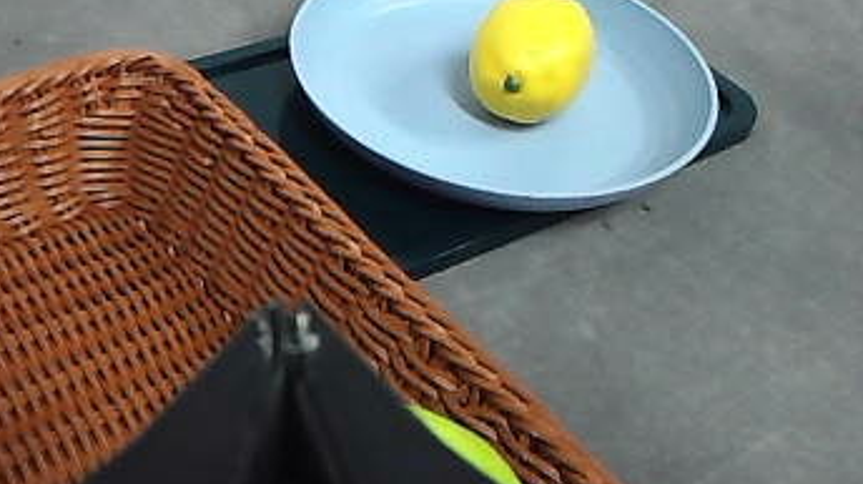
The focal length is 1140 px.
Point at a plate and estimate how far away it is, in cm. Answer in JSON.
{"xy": [382, 36], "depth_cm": 58.1}
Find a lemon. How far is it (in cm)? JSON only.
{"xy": [533, 48], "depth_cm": 50.7}
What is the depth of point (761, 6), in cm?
65.8
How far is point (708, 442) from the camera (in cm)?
40.9
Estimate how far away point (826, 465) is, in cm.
40.5
